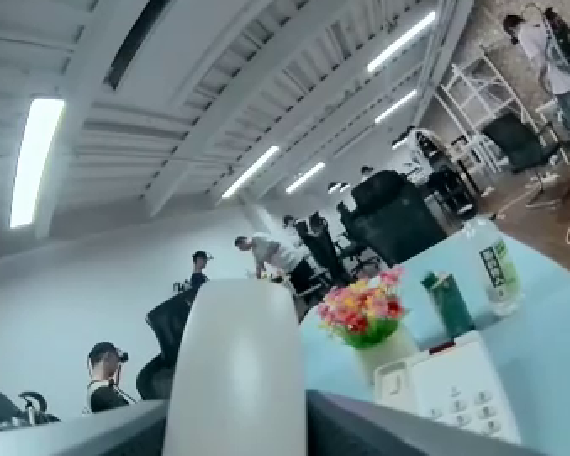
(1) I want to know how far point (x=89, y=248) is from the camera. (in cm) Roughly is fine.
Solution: 247
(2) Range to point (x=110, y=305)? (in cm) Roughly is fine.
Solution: 230
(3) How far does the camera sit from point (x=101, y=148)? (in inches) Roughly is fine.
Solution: 86
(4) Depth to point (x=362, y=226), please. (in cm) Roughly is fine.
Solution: 150
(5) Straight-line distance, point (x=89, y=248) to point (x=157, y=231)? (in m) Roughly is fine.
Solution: 1.02
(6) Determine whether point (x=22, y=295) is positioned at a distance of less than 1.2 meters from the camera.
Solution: no
